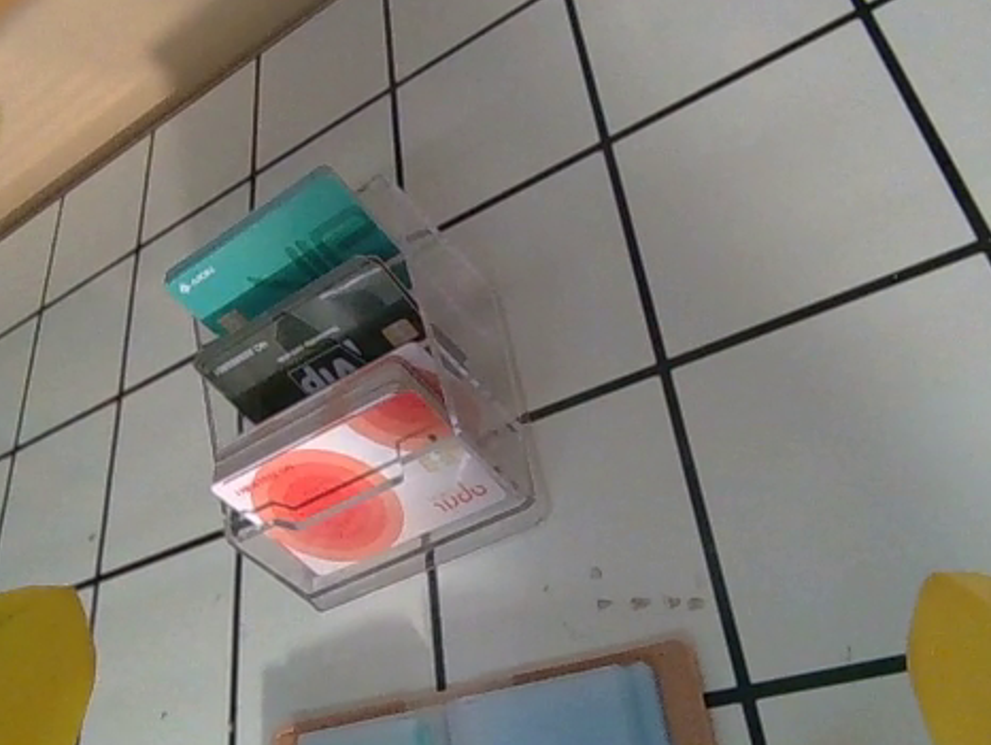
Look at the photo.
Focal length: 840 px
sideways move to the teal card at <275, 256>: Left by 7.6 cm
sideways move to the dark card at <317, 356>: Left by 5.9 cm
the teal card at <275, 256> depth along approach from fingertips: 21.8 cm
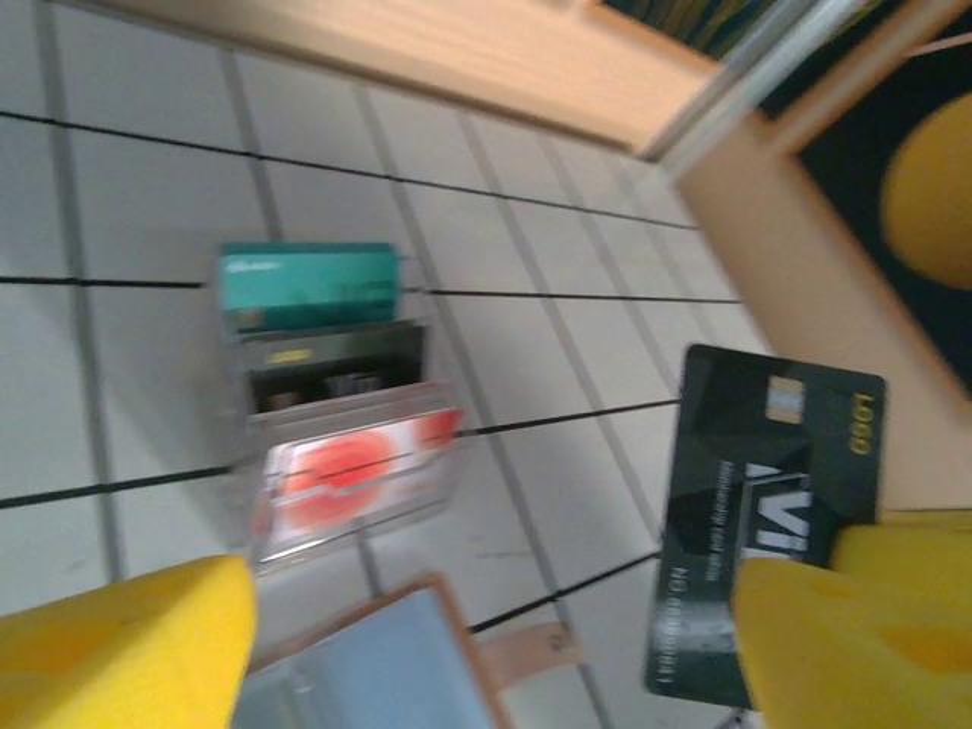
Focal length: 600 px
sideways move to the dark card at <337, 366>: Left by 6.7 cm
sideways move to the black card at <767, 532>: Right by 6.7 cm
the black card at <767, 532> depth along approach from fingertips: 4.3 cm
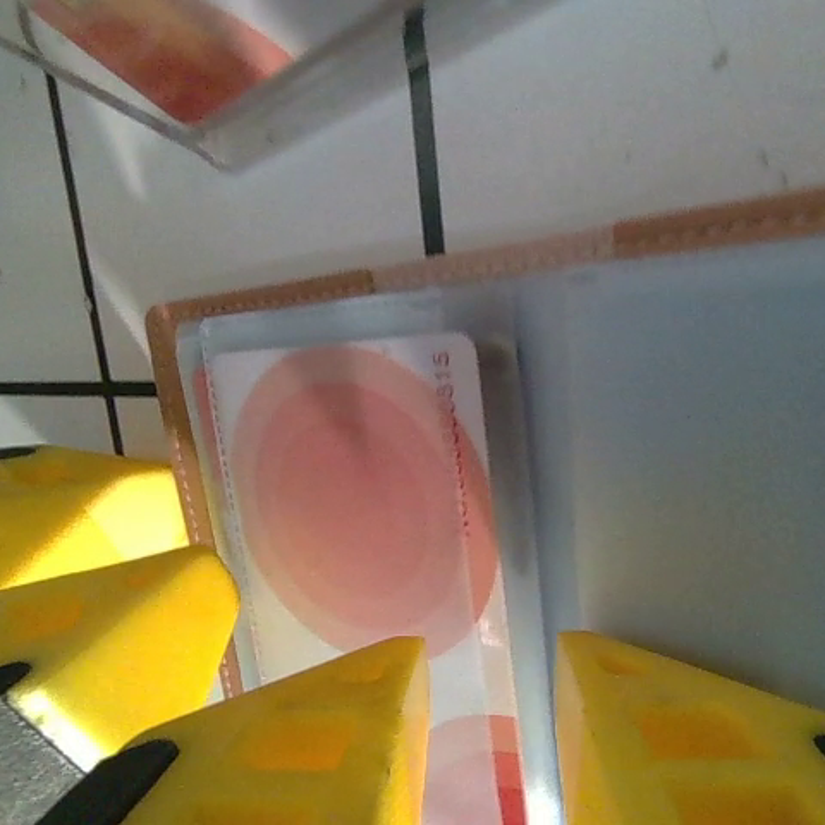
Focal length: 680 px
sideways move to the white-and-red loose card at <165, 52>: Left by 4.9 cm
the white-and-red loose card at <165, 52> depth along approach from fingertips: 4.9 cm
